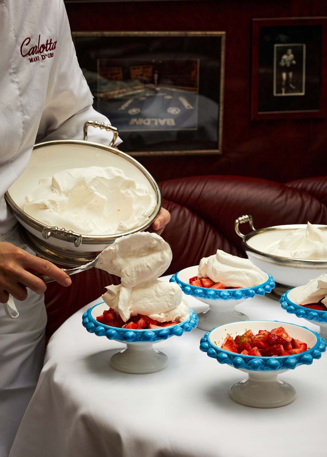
Where along the depth axis is the white pedestal foot @ (262, 391), counting from the camera, in m? Digits only.
Answer: 1.20
Depth estimate for the silver serving bowl @ (63, 161), please. I need it in m. Digits only.
Answer: 1.54
What's the length of the vector from the blue beaded pedestal bowl @ (136, 341) to the white pedestal foot @ (262, 391), in m? Digits only.
Answer: 0.21
How far does the whipped cream swirl @ (91, 201) lie from the point of view of this shot, in m? Digits only.
Answer: 1.44
distance from camera to the blue beaded pedestal bowl @ (136, 341), in m? Digits only.
Answer: 1.26
Tell me the distance from the viewpoint to the point at (55, 159). I need it in m. Digits only.
Answer: 1.54
For this image, determine the depth of the point at (207, 365). I need it in m. Digits only.
Answer: 1.32
distance camera the point at (268, 325)
I need it in m. Digits only.
Answer: 1.29
